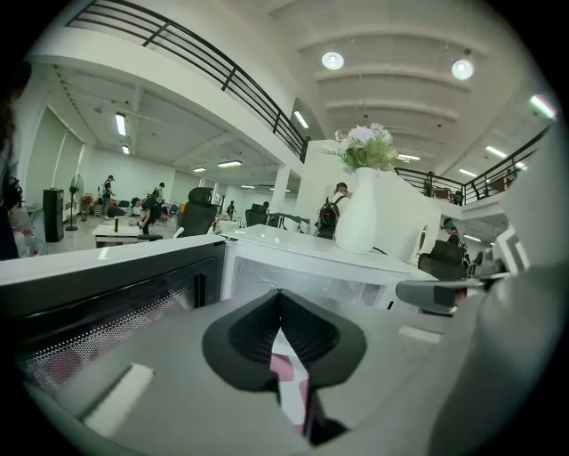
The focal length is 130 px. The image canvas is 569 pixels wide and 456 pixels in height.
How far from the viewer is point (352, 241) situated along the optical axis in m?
0.281

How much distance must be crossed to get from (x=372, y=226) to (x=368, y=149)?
0.606 feet

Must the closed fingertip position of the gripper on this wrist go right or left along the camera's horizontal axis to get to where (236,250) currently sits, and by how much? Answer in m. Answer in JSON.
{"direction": "left", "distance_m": 0.077}

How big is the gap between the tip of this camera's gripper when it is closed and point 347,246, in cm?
22.4

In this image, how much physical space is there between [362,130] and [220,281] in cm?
43.6

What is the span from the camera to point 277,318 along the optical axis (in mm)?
96

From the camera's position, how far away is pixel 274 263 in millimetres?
196

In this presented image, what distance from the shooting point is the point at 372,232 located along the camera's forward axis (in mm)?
278

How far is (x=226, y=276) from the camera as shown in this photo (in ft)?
0.683

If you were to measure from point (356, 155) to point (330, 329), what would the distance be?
0.368 metres

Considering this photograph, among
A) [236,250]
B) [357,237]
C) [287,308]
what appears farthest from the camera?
[357,237]

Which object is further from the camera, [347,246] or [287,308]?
[347,246]

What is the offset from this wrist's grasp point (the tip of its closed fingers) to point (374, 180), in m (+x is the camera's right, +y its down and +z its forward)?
(0.221, -0.169, 0.177)

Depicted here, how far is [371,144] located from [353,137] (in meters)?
0.046

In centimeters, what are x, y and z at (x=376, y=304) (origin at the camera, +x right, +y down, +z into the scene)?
(18.4, 15.2, 21.0)

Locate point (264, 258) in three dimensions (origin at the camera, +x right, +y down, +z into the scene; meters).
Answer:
(-0.027, 0.048, 0.196)

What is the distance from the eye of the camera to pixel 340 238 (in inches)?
11.85

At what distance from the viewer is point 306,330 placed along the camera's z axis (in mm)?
75

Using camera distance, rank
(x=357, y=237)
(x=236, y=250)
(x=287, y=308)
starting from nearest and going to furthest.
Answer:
1. (x=287, y=308)
2. (x=236, y=250)
3. (x=357, y=237)

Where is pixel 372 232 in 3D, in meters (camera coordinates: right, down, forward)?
(0.207, 0.012, 0.277)

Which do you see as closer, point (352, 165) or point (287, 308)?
point (287, 308)

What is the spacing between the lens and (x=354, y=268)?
197mm

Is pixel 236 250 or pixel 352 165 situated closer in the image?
pixel 236 250

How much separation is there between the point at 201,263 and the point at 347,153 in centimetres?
40.1

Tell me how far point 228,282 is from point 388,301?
0.299 metres

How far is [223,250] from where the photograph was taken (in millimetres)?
191
